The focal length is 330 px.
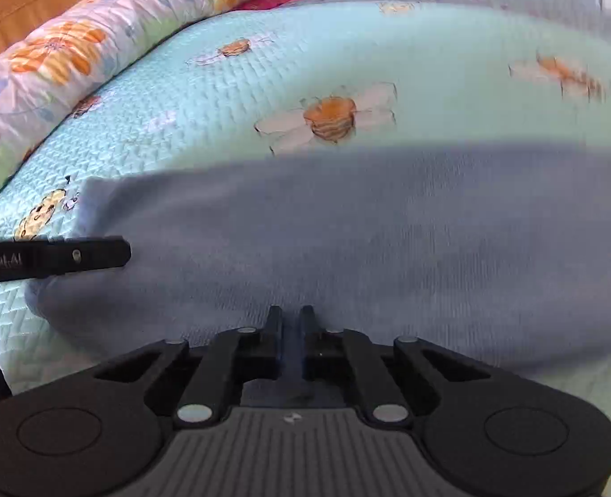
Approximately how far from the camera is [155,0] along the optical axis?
2.054 feet

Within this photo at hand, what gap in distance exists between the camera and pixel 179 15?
2.239 ft

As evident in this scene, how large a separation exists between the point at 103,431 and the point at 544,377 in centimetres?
15.1

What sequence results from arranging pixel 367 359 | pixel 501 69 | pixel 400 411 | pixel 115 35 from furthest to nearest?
1. pixel 115 35
2. pixel 501 69
3. pixel 367 359
4. pixel 400 411

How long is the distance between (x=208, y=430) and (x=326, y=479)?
0.023 m

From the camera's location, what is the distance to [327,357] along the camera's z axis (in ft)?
0.306

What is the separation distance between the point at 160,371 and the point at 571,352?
15.4cm

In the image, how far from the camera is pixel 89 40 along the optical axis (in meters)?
0.516

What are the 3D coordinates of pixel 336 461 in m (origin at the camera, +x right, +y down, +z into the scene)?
(0.005, 0.035, 0.046)

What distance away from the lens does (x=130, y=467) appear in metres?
0.039

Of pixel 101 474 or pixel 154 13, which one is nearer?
pixel 101 474

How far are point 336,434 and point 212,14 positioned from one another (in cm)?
105.8

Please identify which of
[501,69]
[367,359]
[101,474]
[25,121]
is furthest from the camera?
[25,121]

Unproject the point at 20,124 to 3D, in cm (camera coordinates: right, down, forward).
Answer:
(-52.2, -22.2, 40.7)

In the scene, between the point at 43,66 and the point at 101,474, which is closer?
the point at 101,474

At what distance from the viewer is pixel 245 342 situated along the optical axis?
9.8 cm

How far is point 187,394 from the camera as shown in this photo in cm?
6.3

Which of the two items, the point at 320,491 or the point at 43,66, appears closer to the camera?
the point at 320,491

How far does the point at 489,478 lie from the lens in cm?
3.7

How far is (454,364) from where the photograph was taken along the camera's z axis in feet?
0.256

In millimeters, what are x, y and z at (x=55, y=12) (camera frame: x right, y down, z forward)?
(-837, -787, 651)

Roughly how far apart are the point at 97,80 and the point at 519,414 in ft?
2.637
